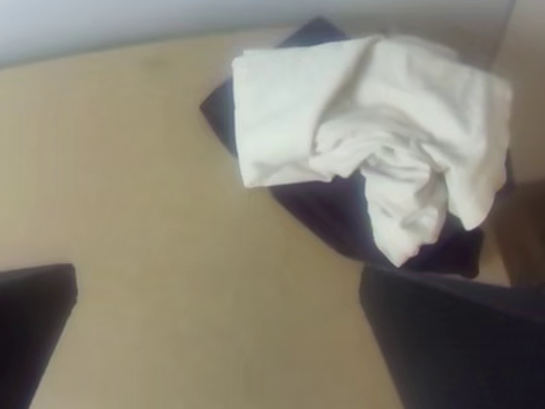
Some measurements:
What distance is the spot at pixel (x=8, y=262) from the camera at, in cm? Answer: About 38.8 centimetres from the camera.
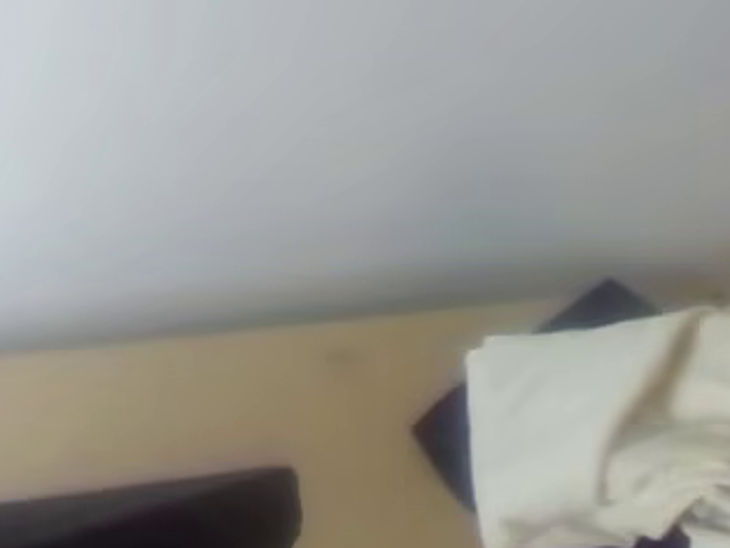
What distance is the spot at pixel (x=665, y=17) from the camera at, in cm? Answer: About 58.1 centimetres from the camera.
